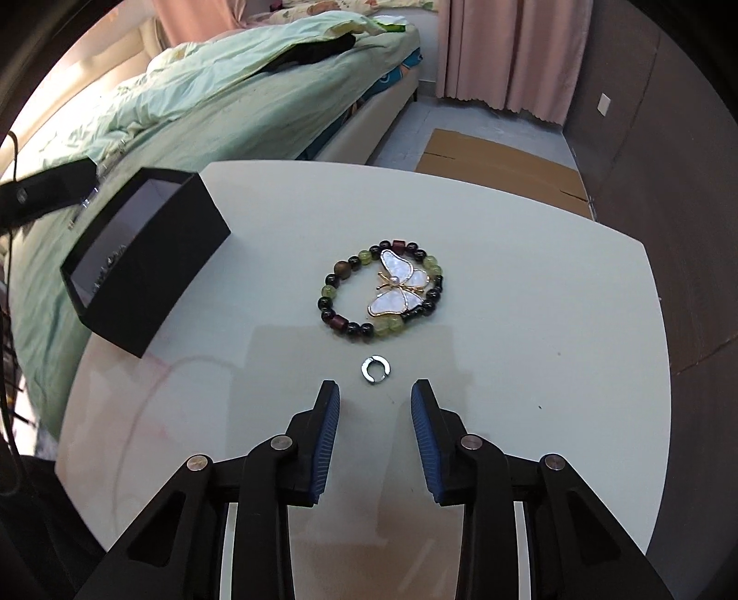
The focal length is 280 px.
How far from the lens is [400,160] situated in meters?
0.926

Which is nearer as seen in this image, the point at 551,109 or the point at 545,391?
the point at 545,391

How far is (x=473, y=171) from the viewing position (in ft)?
2.886

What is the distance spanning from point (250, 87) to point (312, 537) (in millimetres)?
687

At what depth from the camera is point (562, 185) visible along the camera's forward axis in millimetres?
847

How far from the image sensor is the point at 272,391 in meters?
0.136

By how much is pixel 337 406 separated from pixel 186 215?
14.7cm

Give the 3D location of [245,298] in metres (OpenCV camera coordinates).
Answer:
(-0.078, -0.011, 0.162)

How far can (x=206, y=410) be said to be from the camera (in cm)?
13.2

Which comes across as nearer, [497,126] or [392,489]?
[392,489]

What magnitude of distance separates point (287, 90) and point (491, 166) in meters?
0.819

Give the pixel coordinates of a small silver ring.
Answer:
[375, 369]

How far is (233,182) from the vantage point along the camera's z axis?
22.1 centimetres

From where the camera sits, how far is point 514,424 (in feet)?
0.391

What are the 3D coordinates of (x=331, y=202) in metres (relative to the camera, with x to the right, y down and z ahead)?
(-0.030, -0.083, 0.193)

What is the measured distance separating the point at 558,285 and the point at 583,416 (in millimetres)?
81

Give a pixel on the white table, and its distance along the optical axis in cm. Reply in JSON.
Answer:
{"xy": [531, 323], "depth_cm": 14.2}

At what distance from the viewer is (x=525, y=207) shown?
182 millimetres

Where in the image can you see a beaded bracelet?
(339, 319)

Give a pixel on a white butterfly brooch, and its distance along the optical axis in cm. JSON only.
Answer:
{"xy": [399, 286], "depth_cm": 15.2}

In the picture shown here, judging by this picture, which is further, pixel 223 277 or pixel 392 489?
pixel 223 277
